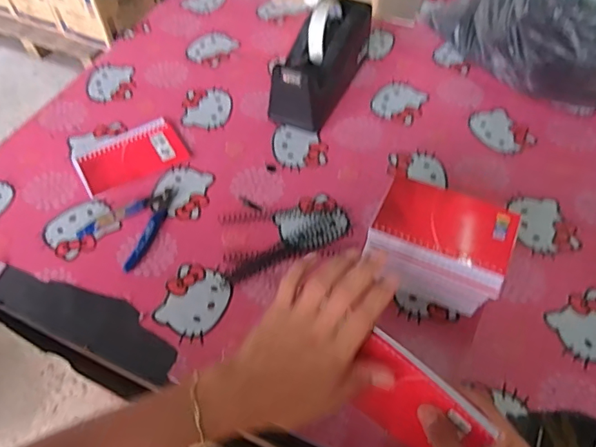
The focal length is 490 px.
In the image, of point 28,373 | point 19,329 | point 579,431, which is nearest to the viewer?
point 579,431

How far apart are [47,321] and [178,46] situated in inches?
19.39

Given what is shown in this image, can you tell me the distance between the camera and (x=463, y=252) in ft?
1.47

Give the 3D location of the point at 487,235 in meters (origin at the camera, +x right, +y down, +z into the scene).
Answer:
(0.182, 0.012, 0.462)

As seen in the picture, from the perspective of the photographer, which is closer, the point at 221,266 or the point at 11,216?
the point at 221,266

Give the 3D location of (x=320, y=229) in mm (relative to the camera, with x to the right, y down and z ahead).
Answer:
(27, 7, 573)

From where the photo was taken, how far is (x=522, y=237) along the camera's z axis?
1.853 feet

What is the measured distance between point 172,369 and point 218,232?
0.17m

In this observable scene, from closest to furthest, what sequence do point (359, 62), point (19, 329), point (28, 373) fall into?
point (19, 329), point (359, 62), point (28, 373)

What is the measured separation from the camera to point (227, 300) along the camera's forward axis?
0.53 m

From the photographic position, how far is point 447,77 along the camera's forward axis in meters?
0.75

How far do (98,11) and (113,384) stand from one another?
192.4 cm

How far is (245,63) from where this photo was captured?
780 mm

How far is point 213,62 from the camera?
78.4cm

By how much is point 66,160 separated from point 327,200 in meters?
0.35

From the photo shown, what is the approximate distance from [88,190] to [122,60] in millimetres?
286

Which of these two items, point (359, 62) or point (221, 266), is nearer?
point (221, 266)

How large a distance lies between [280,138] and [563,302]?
40.0 cm

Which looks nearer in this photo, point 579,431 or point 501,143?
point 579,431

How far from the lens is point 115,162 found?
64.9 cm

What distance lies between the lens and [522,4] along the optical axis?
632 millimetres

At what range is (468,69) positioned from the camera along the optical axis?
75.5 cm

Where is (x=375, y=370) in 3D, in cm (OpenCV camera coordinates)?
(6.2, 11.6, 38.1)
